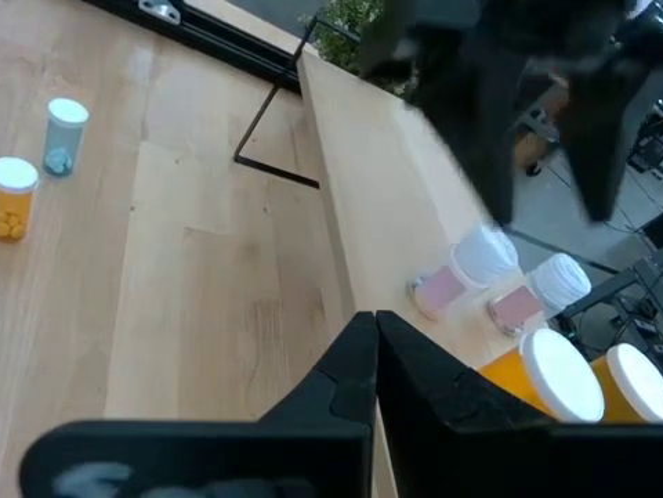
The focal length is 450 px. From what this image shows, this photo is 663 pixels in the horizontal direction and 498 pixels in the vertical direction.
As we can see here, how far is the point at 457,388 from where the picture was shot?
67 millimetres

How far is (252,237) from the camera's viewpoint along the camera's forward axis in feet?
1.473

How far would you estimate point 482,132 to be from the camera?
0.655ft

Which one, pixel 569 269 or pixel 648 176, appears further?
pixel 648 176

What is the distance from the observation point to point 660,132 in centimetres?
491.4

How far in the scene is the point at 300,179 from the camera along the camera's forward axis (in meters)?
0.551

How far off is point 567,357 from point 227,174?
37.7 centimetres

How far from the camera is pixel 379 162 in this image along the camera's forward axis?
1.204 feet

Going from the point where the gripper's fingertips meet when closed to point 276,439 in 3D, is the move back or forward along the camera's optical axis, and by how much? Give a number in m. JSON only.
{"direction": "back", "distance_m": 0.075}

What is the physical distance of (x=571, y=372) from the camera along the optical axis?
203 millimetres

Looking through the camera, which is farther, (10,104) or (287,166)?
(287,166)

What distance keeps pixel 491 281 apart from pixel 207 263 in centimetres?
24.6

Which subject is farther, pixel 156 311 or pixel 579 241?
pixel 579 241

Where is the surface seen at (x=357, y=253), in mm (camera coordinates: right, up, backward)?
(16, -3, -284)

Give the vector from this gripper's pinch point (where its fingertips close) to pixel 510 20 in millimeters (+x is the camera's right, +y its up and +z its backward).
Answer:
(73, 125, -98)

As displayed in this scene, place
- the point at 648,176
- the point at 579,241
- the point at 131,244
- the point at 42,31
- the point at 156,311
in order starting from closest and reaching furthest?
the point at 156,311
the point at 131,244
the point at 42,31
the point at 579,241
the point at 648,176

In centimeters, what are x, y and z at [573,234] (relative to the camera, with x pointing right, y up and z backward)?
(187.6, 11.2, -345.8)

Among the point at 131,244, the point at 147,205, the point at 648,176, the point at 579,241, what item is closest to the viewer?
the point at 131,244

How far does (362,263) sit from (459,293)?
0.201ft

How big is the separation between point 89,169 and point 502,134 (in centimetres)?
34.6

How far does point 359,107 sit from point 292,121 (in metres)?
0.230

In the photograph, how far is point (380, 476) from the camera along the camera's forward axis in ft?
0.660

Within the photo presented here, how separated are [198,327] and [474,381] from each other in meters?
0.319

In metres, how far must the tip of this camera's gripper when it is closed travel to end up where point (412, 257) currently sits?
0.212

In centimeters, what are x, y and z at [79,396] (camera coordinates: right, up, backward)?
(-16.2, -9.4, -28.3)

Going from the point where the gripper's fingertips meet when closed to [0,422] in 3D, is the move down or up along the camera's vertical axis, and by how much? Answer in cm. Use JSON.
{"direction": "down", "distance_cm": 8.1}

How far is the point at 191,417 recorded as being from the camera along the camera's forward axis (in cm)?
31.4
